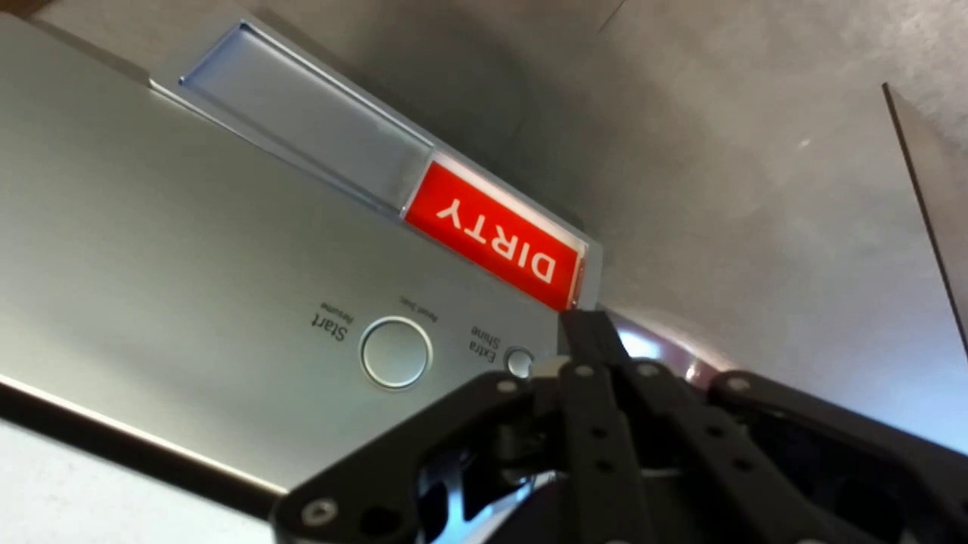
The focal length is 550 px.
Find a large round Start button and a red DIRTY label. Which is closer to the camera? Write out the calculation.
Large round Start button: at (395, 353), depth ~ 17.4 cm
Red DIRTY label: at (495, 234), depth ~ 22.4 cm
Comparison: 17.4 < 22.4
Answer: large round Start button
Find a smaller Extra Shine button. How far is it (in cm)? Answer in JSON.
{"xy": [519, 362], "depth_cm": 19.4}
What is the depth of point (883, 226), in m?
0.884
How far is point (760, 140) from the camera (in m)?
0.826
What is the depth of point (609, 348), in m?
0.141
